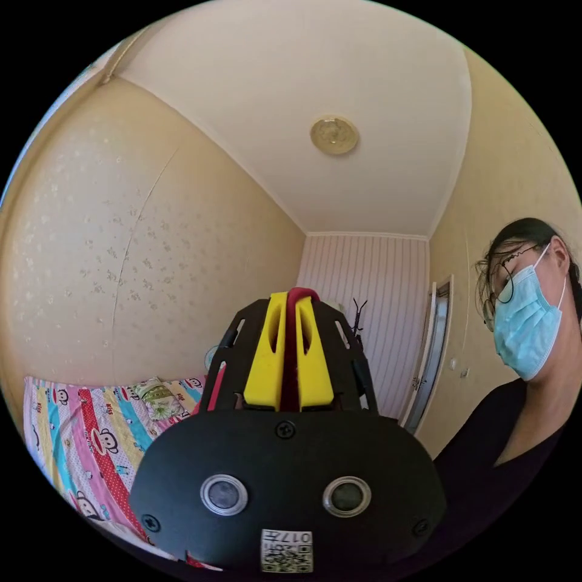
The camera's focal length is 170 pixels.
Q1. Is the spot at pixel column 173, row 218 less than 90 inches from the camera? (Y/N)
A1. Y

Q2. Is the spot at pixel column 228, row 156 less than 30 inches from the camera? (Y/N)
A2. N

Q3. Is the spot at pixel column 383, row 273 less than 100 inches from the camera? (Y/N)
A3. Y

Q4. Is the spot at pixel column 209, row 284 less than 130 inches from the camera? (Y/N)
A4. Y

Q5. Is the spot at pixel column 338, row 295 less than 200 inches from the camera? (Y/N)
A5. Y

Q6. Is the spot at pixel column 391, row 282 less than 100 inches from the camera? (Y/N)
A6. Y

